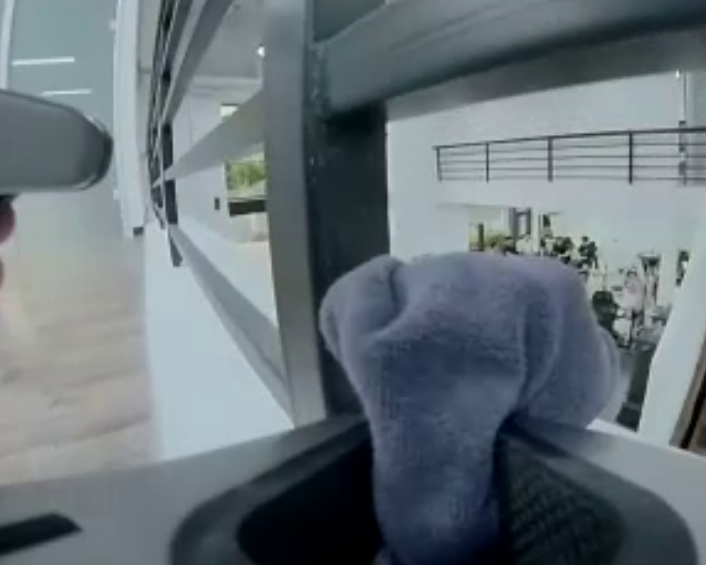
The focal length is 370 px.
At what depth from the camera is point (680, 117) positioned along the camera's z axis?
4085mm

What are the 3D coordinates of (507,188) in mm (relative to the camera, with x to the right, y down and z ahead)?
(3119, -1898, 6957)

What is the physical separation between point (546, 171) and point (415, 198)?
3.23 m

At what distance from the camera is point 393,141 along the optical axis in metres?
8.00

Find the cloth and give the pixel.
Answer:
(455, 428)

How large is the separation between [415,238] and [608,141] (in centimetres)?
483.2

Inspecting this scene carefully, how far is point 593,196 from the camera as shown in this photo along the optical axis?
5.37 m

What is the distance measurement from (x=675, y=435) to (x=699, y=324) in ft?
3.01

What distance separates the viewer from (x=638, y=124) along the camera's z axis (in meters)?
4.60

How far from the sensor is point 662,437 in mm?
1892

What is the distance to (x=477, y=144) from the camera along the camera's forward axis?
7163mm

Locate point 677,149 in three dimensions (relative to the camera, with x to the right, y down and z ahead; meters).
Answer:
(4.958, -1.981, 4.130)

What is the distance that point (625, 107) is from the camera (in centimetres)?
469.4

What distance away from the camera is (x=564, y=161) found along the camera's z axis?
5802mm
